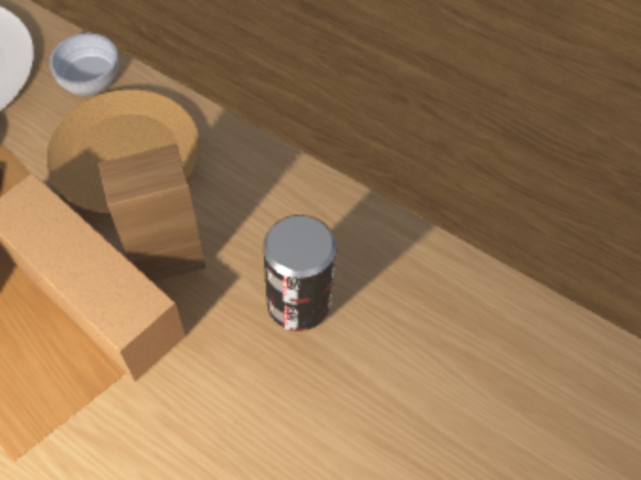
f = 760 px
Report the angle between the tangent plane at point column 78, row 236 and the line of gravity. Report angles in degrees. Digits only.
90
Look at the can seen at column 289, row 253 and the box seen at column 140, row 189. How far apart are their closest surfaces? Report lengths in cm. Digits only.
7.5
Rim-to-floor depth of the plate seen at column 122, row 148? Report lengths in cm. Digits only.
1.6
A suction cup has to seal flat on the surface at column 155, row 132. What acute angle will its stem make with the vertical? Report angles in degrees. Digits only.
1
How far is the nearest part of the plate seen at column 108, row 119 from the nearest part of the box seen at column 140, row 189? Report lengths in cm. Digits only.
3.3
